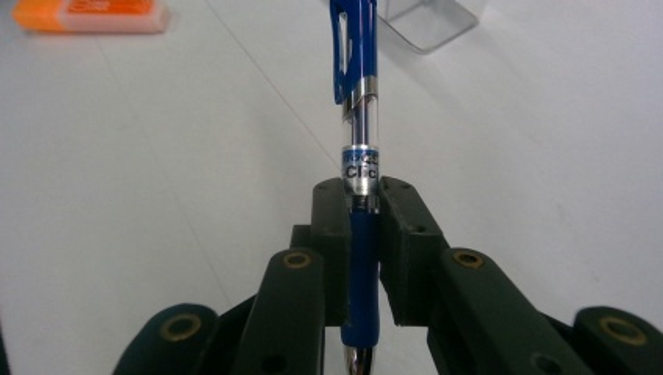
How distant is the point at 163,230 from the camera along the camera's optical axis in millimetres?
199

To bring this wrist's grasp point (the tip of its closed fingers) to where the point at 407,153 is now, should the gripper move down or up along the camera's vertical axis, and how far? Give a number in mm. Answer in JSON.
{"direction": "up", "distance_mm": 27}

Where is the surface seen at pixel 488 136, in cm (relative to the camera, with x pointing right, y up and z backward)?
(9.9, 3.2, -21.2)

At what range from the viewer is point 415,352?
0.164 meters

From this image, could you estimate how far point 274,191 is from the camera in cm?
20.5

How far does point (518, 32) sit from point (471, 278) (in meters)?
0.253

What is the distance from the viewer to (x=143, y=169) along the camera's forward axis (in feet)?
0.712

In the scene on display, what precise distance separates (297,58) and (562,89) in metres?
0.182

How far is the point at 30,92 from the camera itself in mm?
250

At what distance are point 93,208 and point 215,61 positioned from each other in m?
0.131

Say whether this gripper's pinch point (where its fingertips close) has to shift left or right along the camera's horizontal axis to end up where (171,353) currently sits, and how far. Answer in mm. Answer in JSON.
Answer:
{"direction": "left", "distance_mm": 32}

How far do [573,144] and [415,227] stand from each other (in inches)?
7.47

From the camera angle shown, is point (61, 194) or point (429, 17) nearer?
point (61, 194)

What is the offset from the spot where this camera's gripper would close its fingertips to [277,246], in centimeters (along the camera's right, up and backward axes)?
(-3.9, -2.7, -7.8)

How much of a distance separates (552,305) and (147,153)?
251mm

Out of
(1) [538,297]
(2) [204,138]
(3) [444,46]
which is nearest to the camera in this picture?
(1) [538,297]

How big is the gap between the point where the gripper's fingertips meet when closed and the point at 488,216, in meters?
0.112

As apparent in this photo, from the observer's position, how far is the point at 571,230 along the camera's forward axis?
0.605ft

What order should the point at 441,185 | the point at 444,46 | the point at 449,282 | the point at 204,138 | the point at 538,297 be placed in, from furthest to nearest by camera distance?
the point at 444,46 > the point at 204,138 > the point at 441,185 > the point at 538,297 > the point at 449,282

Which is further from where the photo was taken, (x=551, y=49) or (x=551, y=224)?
(x=551, y=49)

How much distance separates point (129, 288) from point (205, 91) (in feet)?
0.451

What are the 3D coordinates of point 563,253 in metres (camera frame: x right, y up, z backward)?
(0.124, -0.036, -0.179)

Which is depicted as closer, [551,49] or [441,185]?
[441,185]

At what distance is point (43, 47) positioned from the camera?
270 mm

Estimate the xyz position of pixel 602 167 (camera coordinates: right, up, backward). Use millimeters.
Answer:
(160, 11, -199)

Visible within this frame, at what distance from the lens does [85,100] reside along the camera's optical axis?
244 mm

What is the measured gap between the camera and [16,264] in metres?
0.195
